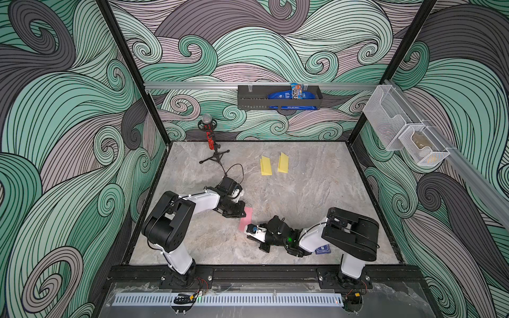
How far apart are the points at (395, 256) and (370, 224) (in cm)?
49.9
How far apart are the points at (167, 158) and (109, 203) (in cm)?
42.7
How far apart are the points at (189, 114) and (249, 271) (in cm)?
86.8
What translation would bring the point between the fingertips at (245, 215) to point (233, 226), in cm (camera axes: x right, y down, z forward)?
-5.3, 4.3, -3.1
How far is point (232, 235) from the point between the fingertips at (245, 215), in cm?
10.7
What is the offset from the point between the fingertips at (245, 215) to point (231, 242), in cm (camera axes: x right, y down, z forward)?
-5.8, 9.9, -7.1
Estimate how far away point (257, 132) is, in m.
1.224
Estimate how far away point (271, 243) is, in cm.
75.2
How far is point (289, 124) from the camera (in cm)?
119.1
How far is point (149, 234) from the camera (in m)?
0.472
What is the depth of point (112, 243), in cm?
78.0
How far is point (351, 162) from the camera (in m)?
1.134
